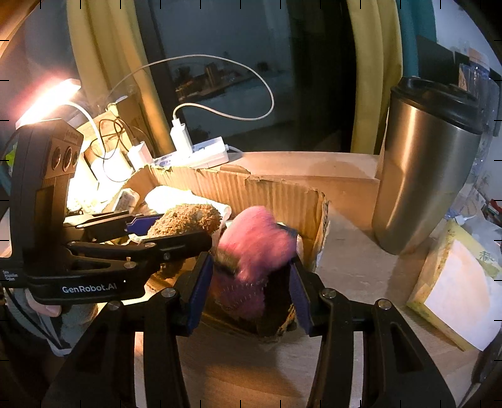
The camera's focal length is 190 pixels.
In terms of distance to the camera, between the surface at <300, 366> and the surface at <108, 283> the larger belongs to the surface at <300, 366>.
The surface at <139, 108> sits 0.41 m from the camera.
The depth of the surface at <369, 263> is 0.16 m.
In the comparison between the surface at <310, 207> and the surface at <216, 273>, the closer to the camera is the surface at <216, 273>.
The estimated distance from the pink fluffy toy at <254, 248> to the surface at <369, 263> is 0.14 m.
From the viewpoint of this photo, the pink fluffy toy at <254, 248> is 0.11 m away.
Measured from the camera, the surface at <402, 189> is 0.12 m away.
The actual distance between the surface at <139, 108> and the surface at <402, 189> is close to 0.56 m.
